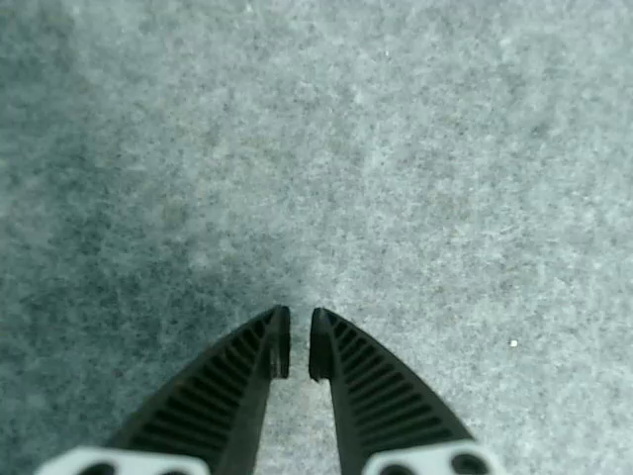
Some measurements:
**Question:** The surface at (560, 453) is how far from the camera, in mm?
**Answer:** 135 mm

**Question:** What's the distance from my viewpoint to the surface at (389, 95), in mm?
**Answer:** 142 mm

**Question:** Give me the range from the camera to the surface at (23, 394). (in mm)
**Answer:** 118 mm

